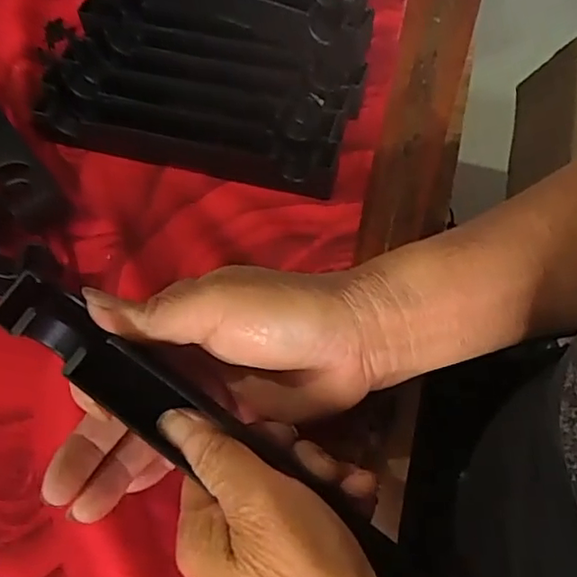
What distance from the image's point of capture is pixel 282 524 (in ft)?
0.621

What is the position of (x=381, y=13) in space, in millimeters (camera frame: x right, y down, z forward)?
(71, -210, 445)

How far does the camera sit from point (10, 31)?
0.432 metres

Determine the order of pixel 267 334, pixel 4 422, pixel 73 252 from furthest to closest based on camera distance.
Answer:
pixel 73 252 → pixel 4 422 → pixel 267 334

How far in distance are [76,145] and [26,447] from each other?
0.199 metres

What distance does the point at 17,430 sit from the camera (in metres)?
0.299

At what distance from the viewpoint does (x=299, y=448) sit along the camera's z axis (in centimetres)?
25.4

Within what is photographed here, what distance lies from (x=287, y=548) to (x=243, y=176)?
243mm

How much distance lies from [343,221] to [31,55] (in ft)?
0.869

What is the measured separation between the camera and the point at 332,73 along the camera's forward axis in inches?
15.28

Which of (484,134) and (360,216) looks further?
(484,134)

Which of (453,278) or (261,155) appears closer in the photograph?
(453,278)

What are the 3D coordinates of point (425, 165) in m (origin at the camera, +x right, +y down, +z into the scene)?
(0.091, -0.082, 0.387)

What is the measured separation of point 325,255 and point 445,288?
0.097 m

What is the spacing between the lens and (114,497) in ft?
0.809

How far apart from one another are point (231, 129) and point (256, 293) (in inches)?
6.59

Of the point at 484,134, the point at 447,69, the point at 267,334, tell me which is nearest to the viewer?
the point at 267,334

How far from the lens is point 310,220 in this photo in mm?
356

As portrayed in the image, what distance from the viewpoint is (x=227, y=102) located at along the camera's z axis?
0.368 m

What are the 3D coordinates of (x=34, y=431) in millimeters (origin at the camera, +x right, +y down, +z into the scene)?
(-131, 74, 300)

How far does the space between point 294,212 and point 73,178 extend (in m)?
0.145

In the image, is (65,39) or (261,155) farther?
(65,39)

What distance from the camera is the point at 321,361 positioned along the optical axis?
0.243 meters
